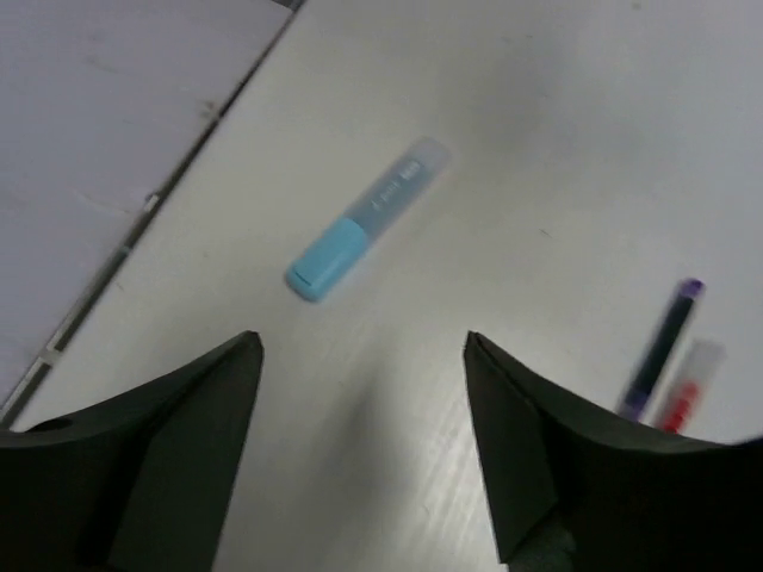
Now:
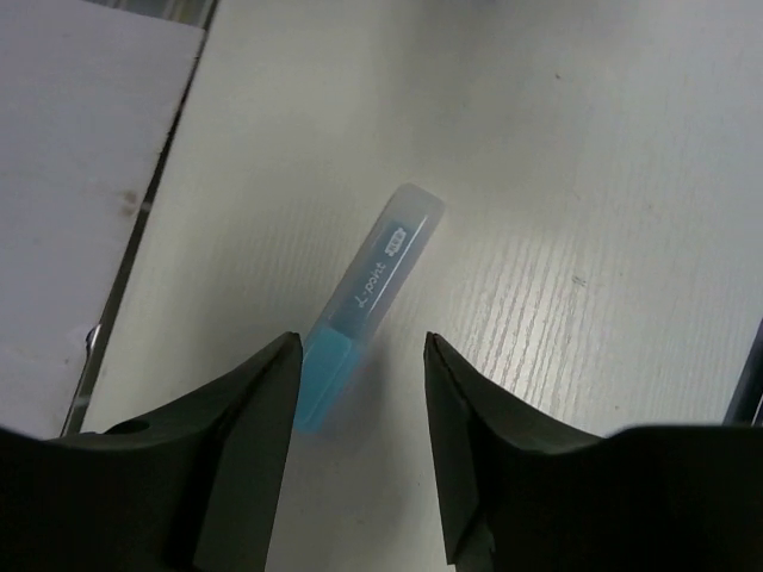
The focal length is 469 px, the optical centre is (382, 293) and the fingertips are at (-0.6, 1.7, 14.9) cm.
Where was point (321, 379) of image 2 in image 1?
[334, 252]
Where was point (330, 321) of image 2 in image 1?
[349, 214]
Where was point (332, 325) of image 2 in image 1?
[349, 217]
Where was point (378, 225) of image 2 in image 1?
[399, 159]
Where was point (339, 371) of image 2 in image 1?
[349, 249]
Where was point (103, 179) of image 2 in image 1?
[191, 89]
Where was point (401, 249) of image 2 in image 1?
[414, 177]
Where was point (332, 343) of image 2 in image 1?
[347, 229]
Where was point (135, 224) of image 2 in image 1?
[207, 126]
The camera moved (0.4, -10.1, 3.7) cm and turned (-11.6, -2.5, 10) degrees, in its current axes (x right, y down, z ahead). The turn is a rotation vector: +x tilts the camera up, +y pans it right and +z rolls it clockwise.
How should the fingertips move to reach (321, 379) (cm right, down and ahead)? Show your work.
Same point in image 1: (334, 252)
Lens distortion: small
Without the rotation = (334, 252) rotated by (11.6, 2.5, -10) degrees = (338, 162)
Parallax in y = 162 - 379 = -217 px
Pixels from centre = 162 - 293 = -131 px
Depth = (focal length * move down - pixels from centre * move ahead) / parallax = (469 * (-10.1) - (-131) * 3.7) / (-217) = (-4736.9 - (-484.7)) / (-217) = -4252.2 / (-217) = 19.6 cm
Right of the camera = (x - centre x) * depth / focal length = (321 - 382) * 19.6 / 469 = -2.5 cm
Down from the camera = (y - centre y) * depth / focal length = (379 - 293) * 19.6 / 469 = 3.6 cm
Offset = (right, down, depth) - fingertips = (-2.5, 3.6, 19.6) - (-0.6, 1.7, 14.9) = (-1.9, 1.9, 4.7) cm
Between the fingers? no
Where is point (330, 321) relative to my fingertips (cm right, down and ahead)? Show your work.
Same point in image 1: (349, 214)
Lens distortion: small
Without the rotation = (349, 214) rotated by (11.6, 2.5, -10) degrees = (346, 118)
Parallax in y = 118 - 321 = -203 px
Pixels from centre = 118 - 293 = -175 px
Depth = (focal length * move down - pixels from centre * move ahead) / parallax = (469 * (-10.1) - (-175) * 3.7) / (-203) = (-4736.9 - (-647.5)) / (-203) = -4089.4 / (-203) = 20.1 cm
Right of the camera = (x - centre x) * depth / focal length = (330 - 382) * 20.1 / 469 = -2.2 cm
Down from the camera = (y - centre y) * depth / focal length = (321 - 293) * 20.1 / 469 = 1.2 cm
Offset = (right, down, depth) - fingertips = (-2.2, 1.2, 20.1) - (-0.6, 1.7, 14.9) = (-1.6, -0.5, 5.2) cm
Between the fingers? no
